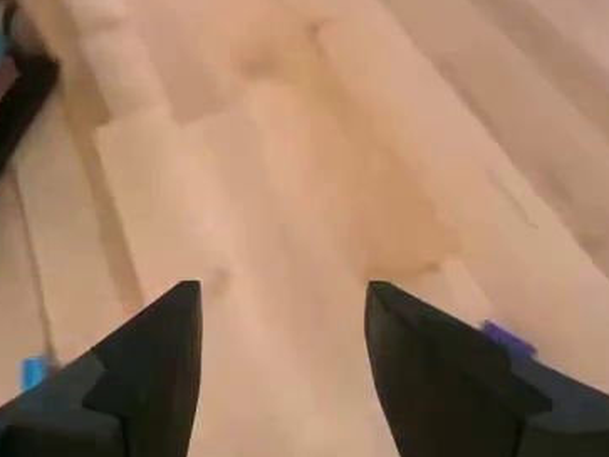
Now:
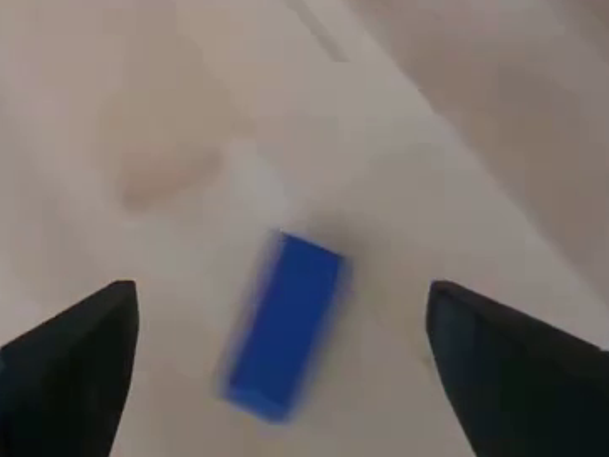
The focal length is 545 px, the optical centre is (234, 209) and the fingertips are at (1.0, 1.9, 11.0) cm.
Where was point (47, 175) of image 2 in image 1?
[308, 249]
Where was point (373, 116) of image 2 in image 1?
[555, 267]
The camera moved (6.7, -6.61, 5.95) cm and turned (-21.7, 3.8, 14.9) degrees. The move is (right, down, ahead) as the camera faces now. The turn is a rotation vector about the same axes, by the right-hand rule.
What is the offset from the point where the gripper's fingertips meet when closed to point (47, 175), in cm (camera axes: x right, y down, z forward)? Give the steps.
Match in image 1: (308, 249)
Lens distortion: small
With the camera's turn undone = (308, 249) rotated by (21.7, -3.8, -14.9) degrees = (255, 23)
Shift in x = 255 − 47 = 208 px
Pixels from centre = 255 − 234 = 21 px
Depth = (focal length × move right − pixels from centre × move ahead) / shift = (545 × 6.7 − 21 × 5.95) / 208 = (3651.5 − 124.95) / 208 = 3526.55 / 208 = 17.0 cm
Right of the camera = (x − centre x) × depth / focal length = (47 − 234) × 17.0 / 545 = -5.8 cm
Down from the camera = (y − centre y) × depth / focal length = (175 − 209) × 17.0 / 545 = -1.1 cm
Offset = (right, down, depth) − fingertips = (-5.8, -1.1, 17.0) − (1.0, 1.9, 11.0) = (-6.8, -3.0, 6.0) cm
Is that point where the fingertips would close? no
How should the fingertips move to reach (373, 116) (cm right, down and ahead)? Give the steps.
Match in image 1: (555, 267)
Lens distortion: small
With the camera's turn undone = (555, 267) rotated by (21.7, -3.8, -14.9) degrees = (503, -23)
Shift in y = -23 − 116 = -139 px
Pixels from centre = -23 − 209 = -232 px
Depth = (focal length × move down − pixels from centre × move ahead) / shift = (545 × (-6.61) − (-232) × 5.95) / (-139) = (-3602.45 − (-1380.4)) / (-139) = -2222.05 / (-139) = 16.0 cm
Right of the camera = (x − centre x) × depth / focal length = (373 − 234) × 16.0 / 545 = 4.1 cm
Down from the camera = (y − centre y) × depth / focal length = (116 − 209) × 16.0 / 545 = -2.7 cm
Offset = (right, down, depth) − fingertips = (4.1, -2.7, 16.0) − (1.0, 1.9, 11.0) = (3.1, -4.6, 5.0) cm
Is that point where the fingertips would close? no
